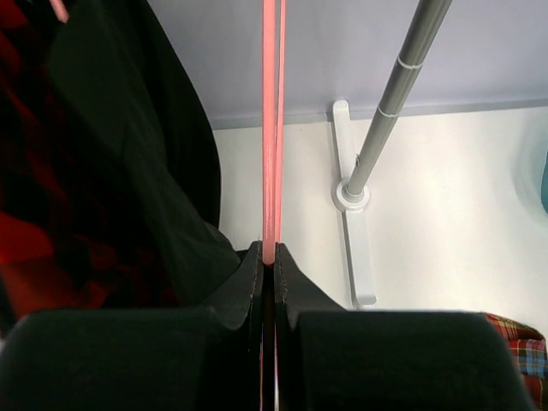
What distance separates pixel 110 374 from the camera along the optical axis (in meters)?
0.030

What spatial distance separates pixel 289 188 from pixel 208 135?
0.167 meters

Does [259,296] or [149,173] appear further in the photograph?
[149,173]

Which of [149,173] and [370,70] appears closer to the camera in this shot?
[149,173]

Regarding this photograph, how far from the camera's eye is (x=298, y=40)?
0.480m

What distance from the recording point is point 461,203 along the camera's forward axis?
1.820 feet

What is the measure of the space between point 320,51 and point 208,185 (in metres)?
0.263

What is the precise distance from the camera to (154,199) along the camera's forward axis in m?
0.189

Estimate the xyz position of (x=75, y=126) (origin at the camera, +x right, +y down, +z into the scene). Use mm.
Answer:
(-105, -43, 174)

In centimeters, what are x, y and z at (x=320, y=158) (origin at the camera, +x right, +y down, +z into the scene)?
(8.1, -8.9, 59.6)

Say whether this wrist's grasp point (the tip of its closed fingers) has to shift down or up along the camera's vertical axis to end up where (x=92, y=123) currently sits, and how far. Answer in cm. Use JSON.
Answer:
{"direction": "up", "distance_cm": 6.3}

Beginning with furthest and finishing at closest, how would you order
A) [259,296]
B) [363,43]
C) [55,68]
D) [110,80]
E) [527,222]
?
1. [527,222]
2. [363,43]
3. [110,80]
4. [55,68]
5. [259,296]

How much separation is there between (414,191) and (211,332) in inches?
23.14

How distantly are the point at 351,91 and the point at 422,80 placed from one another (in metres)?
0.121

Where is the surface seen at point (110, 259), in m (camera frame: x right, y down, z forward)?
(-0.118, 0.036, 0.238)

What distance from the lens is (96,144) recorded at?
17.7 cm

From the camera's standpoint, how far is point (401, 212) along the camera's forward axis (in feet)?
1.817

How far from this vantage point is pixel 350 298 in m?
0.510

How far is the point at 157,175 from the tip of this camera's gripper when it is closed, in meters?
0.097

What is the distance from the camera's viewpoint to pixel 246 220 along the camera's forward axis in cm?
56.3

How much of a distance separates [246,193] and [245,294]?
1.633ft

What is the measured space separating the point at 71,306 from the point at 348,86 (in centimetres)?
53.3

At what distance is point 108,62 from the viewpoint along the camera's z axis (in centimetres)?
18.8

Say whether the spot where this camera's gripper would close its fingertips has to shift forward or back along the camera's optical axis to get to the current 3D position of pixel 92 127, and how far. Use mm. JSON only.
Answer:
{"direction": "forward", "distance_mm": 22}

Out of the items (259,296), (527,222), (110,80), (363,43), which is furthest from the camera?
(527,222)

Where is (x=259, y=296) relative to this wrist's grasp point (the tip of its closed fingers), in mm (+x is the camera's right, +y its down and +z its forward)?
(-2, 4, -61)

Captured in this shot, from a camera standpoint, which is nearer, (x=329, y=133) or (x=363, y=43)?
(x=363, y=43)
